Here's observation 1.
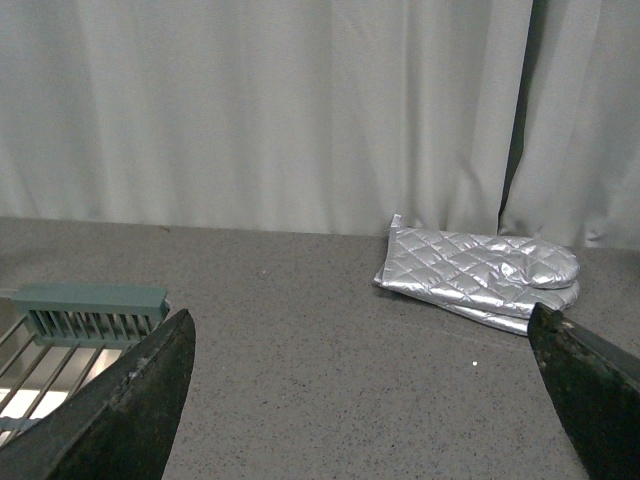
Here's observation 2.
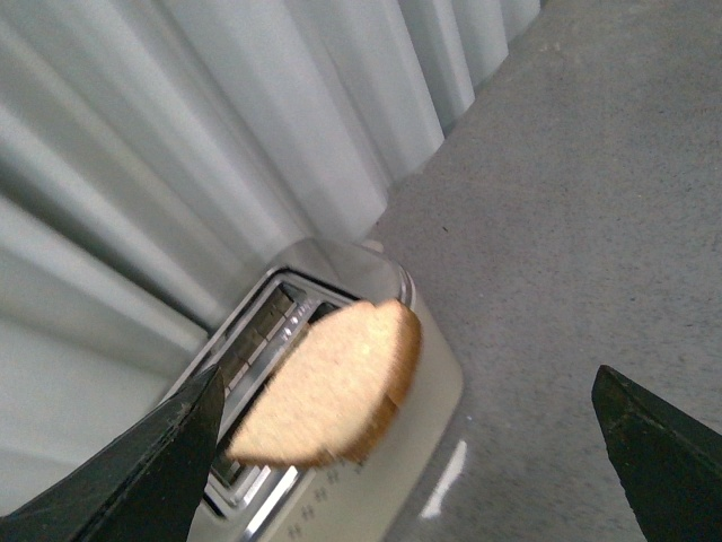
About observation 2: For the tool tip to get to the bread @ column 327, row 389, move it 2.7 cm left, 11.0 cm down and 10.9 cm forward.
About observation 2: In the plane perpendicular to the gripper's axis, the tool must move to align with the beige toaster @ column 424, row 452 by 4.7 cm right and 26.2 cm down.
